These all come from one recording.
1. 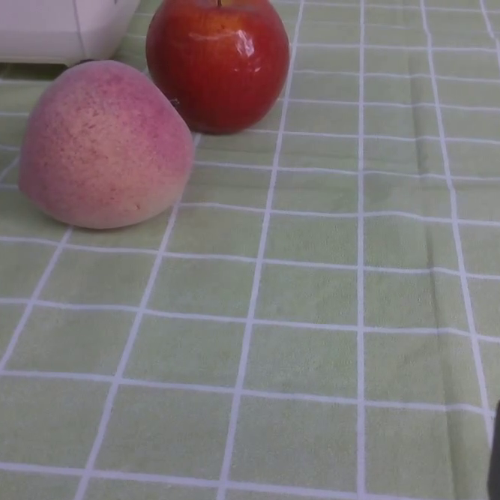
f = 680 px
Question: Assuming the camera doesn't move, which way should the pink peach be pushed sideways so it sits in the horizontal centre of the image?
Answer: right

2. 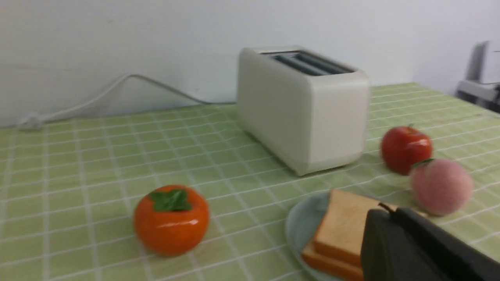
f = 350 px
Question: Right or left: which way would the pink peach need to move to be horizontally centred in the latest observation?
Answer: left

